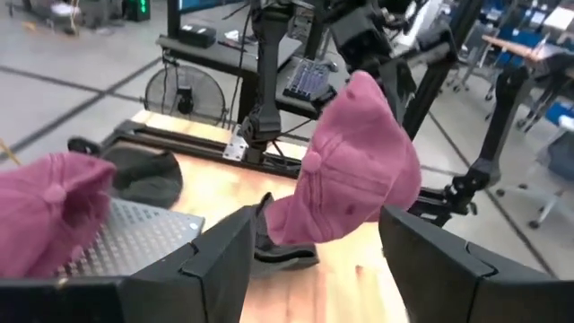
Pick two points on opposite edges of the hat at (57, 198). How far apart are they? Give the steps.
Actual span ≈ 12.3 cm
Endpoints: (57, 153), (57, 267)
Apparent span = 267 - 153 = 114 px
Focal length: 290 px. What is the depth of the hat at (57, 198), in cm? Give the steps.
Depth = focal length * actual span / apparent span = 290 * 12.3 / 114 = 31.3 cm
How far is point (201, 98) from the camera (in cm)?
209.6
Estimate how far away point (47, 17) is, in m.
3.399
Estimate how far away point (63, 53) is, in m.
2.995
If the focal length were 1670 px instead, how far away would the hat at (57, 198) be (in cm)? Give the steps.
Depth = focal length * actual span / apparent span = 1670 * 12.3 / 114 = 180.2 cm
